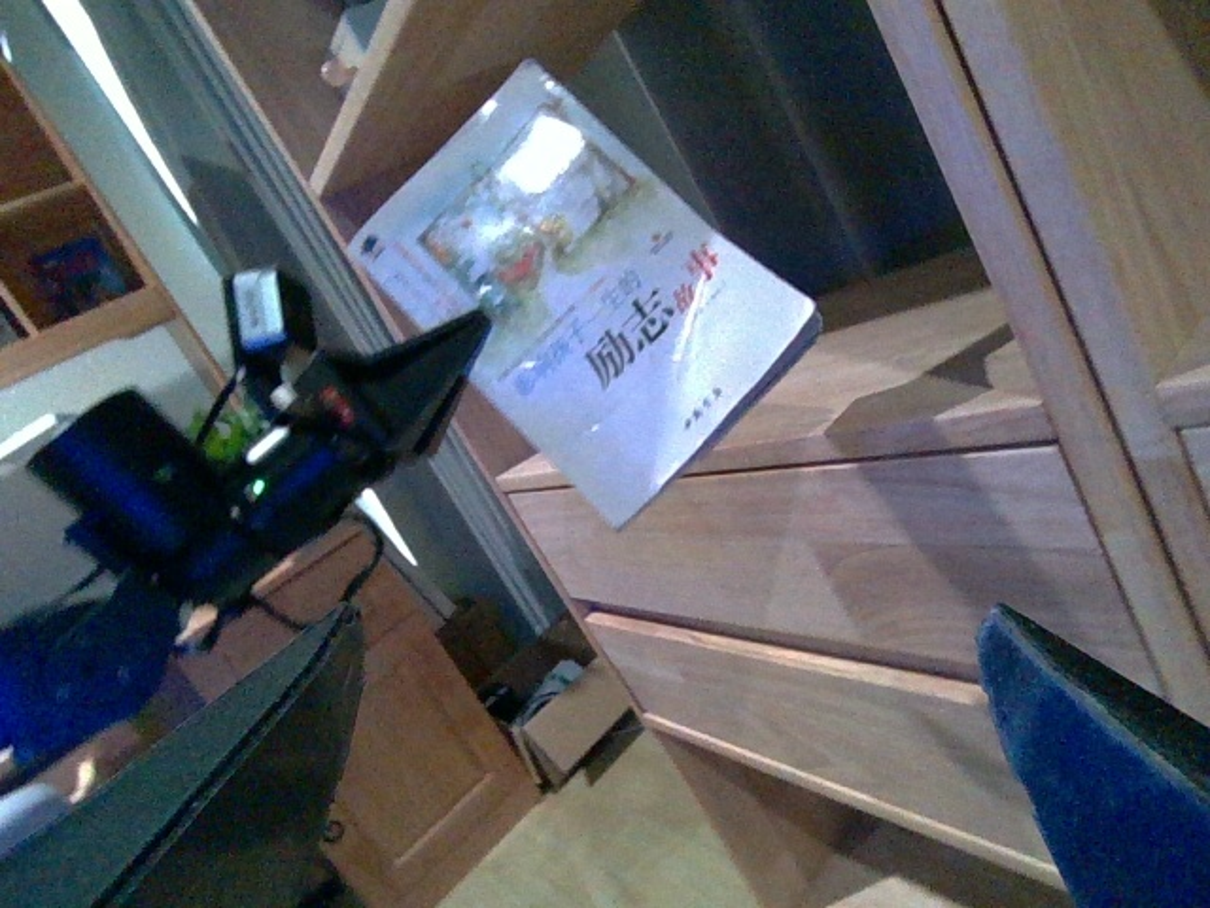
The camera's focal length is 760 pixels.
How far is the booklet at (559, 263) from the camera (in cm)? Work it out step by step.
Physical size ≈ 20.6 cm
Endpoints: (443, 148), (725, 427)
Size in the image = sqrt((725 - 443)^2 + (427 - 148)^2) = 397 px
Distance from the camera = focal length * physical size / size in the image = 760 * 20.6 / 397 = 39.4 cm
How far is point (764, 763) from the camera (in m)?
0.709
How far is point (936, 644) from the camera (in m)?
0.449
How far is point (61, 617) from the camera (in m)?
0.331
